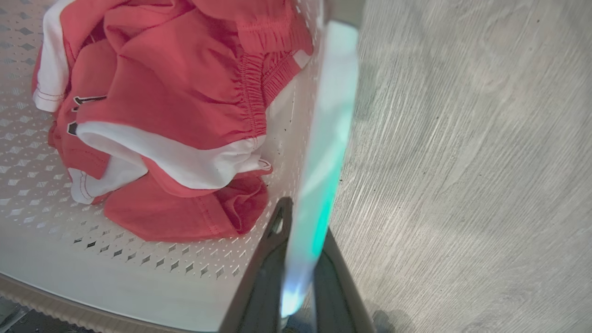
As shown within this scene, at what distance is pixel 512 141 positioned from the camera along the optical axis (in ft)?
0.63

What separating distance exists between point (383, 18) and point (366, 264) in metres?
0.27

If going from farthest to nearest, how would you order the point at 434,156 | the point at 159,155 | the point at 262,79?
the point at 434,156 → the point at 262,79 → the point at 159,155

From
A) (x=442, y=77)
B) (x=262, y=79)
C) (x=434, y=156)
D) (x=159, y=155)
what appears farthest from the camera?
(x=434, y=156)

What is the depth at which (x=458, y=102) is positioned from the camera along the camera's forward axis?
190 millimetres

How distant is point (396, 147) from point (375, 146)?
19mm

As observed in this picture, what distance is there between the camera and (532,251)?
0.738 feet

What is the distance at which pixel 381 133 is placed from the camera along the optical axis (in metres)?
0.22

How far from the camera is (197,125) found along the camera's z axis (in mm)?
153

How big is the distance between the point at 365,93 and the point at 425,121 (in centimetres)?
6.0

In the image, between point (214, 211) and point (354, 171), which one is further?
point (354, 171)

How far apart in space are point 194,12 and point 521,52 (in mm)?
238

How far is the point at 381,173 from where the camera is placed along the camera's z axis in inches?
9.11

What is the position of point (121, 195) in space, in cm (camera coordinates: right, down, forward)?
(-14.0, 2.5, 18.3)

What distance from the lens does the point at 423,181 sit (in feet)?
0.73

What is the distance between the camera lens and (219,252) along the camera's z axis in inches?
6.85

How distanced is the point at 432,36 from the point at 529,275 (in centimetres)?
27.9

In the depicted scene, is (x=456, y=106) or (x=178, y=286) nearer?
(x=178, y=286)

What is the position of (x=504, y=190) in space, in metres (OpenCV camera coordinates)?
(0.199, 0.025, 0.208)

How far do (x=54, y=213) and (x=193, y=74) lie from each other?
0.15 m

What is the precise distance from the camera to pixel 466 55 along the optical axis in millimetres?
176

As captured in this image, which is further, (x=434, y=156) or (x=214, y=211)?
(x=434, y=156)

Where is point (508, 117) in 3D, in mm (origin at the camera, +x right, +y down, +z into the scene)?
(181, -40, 185)
